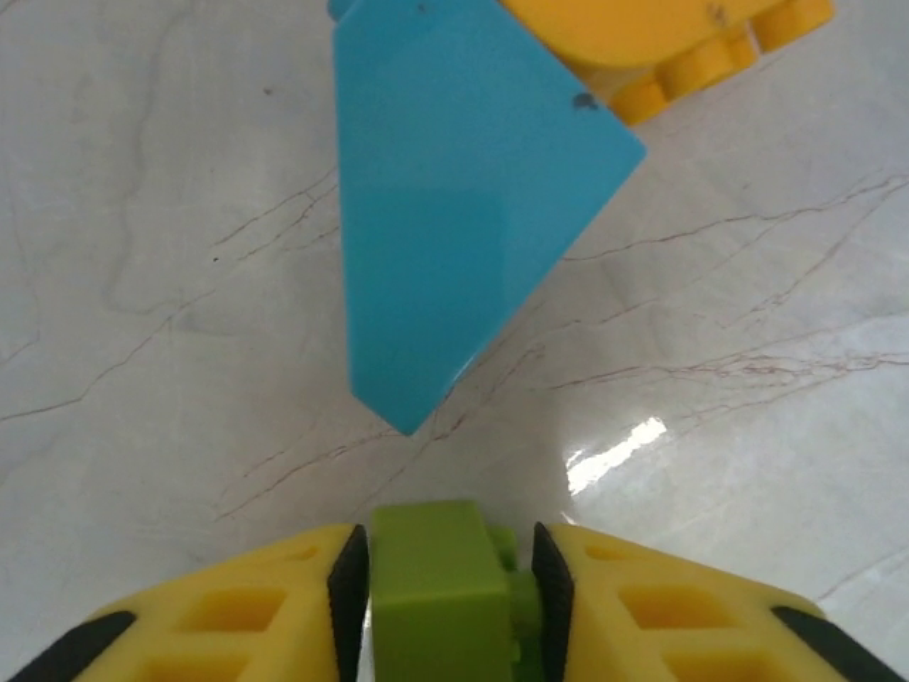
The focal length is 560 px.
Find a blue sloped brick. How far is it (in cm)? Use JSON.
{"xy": [456, 198], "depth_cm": 6.7}
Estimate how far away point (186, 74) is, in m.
0.091
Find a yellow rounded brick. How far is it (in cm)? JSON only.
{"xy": [668, 37], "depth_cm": 6.9}
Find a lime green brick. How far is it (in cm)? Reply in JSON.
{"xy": [435, 605], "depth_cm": 7.2}
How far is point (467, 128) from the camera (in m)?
0.066
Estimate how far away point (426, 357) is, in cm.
7.0
